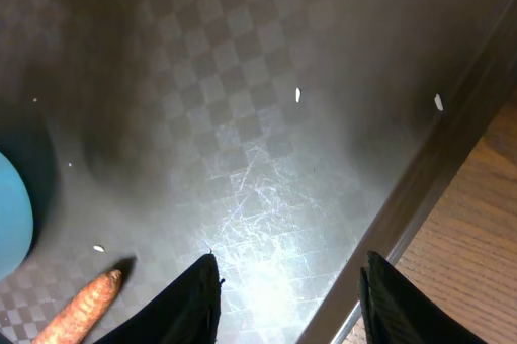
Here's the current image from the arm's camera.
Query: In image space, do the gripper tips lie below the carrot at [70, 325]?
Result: no
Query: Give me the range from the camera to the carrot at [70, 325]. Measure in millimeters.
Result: 199
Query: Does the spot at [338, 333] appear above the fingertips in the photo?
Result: no
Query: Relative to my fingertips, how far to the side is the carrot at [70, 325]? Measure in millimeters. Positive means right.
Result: -131
